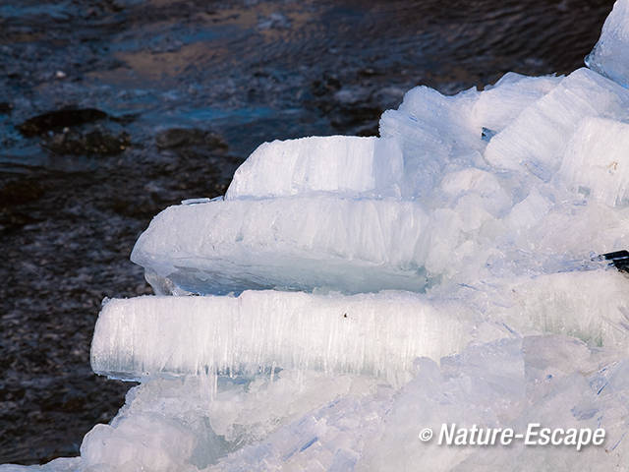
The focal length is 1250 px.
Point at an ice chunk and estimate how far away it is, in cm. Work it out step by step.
Pixel: (277, 332)
Opposite edges: (94, 338), (504, 329)
Apparent size = √((504 - 94)² + (338 - 329)²) = 410 px
Physical size ≈ 58.0 cm
Distance = focal length × physical size / apparent size = 1250 × 58.0 / 410 = 176.8 cm
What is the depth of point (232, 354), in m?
1.77
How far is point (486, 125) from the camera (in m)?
2.00
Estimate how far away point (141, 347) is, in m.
1.80
